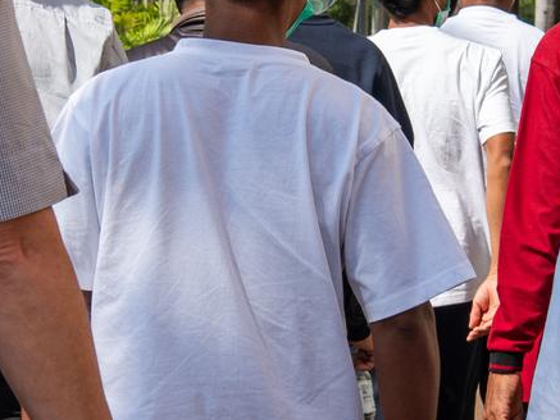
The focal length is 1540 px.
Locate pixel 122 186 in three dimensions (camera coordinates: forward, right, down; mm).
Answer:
(3214, -323, -49)

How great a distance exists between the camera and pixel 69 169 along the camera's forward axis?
10.9ft

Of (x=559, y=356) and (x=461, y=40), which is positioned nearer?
(x=559, y=356)

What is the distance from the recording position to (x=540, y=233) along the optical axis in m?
4.01

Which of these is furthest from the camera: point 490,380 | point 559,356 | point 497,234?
point 497,234

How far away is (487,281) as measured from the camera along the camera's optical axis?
6034mm

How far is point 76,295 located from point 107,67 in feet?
8.57

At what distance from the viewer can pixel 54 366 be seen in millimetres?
2346

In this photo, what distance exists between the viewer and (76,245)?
3365 millimetres

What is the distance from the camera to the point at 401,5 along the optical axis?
6.62 meters

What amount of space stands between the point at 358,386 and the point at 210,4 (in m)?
0.88

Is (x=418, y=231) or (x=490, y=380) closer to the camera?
(x=418, y=231)

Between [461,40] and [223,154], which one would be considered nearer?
[223,154]

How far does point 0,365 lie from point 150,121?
97 centimetres

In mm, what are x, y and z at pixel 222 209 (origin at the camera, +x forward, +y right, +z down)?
(3179, -117, -1)

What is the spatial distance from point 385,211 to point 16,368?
1087mm

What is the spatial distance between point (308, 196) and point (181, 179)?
0.26 metres

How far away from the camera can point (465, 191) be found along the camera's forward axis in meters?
6.22

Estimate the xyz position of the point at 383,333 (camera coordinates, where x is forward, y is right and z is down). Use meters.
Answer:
(3.27, 0.22, 0.26)

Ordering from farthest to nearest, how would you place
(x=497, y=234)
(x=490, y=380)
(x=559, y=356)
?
(x=497, y=234) → (x=490, y=380) → (x=559, y=356)

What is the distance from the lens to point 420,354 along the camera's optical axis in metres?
3.28

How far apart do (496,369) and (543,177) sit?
1.77 feet

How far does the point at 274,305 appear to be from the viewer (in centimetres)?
315
